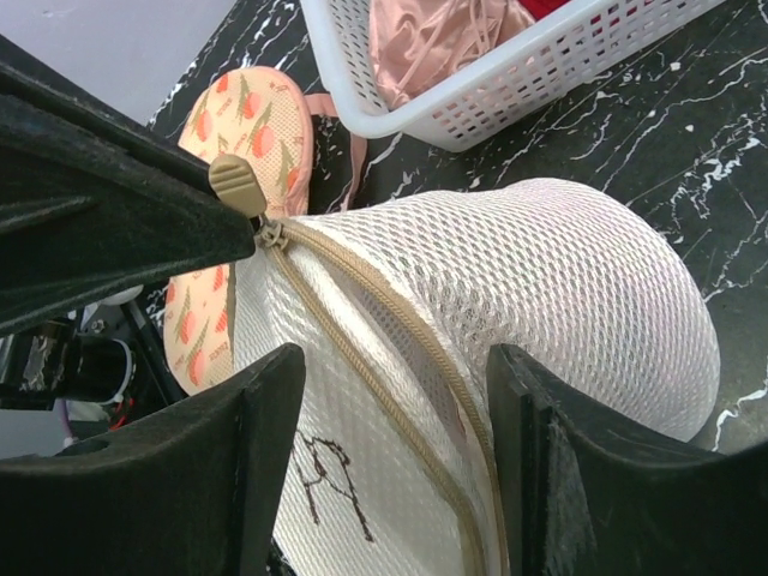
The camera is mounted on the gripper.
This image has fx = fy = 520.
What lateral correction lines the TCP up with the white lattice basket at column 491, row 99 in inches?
right by 2.2 inches

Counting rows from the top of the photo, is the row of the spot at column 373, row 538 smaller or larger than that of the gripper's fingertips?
larger

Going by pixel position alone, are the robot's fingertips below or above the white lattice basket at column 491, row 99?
below

